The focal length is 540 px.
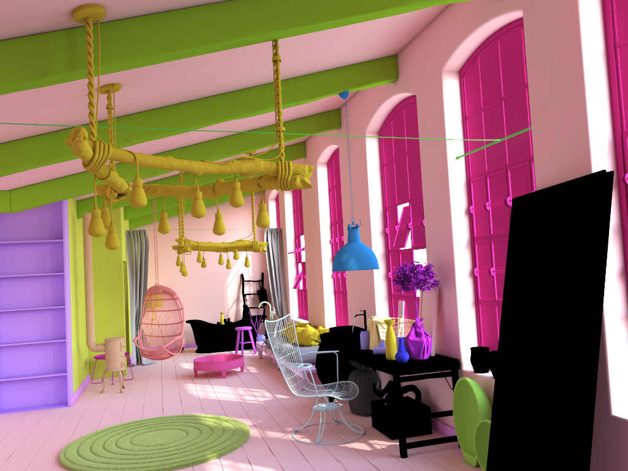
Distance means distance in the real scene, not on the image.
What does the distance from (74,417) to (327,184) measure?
528 cm

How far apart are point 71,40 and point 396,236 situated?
446 cm

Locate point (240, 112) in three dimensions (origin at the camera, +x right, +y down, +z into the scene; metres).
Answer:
(-0.76, -1.35, 5.67)

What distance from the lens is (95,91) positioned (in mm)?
4507

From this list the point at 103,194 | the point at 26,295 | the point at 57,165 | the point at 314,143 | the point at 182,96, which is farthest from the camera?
the point at 314,143

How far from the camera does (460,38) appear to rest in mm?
4925

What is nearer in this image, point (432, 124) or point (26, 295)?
point (432, 124)

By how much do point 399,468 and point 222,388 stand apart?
4.27 meters

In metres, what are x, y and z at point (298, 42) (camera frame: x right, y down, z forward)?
(-0.14, -1.77, 4.84)

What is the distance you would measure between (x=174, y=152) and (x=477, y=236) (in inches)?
170

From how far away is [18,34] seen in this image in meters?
3.24

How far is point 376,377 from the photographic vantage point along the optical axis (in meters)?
6.41

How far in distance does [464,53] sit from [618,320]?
2830mm

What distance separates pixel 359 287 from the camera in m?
7.65

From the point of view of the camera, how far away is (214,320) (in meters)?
13.6

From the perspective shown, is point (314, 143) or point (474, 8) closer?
point (474, 8)

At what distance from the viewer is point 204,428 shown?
19.5 ft

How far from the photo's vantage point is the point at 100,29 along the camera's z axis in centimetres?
340

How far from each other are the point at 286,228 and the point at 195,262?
2959 millimetres

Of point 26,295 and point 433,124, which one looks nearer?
point 433,124

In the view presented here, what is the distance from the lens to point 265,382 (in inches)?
336

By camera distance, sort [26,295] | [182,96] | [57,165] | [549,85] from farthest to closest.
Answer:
[26,295] → [57,165] → [182,96] → [549,85]

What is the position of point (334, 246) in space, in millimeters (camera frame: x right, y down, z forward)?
(354, 87, 9368)
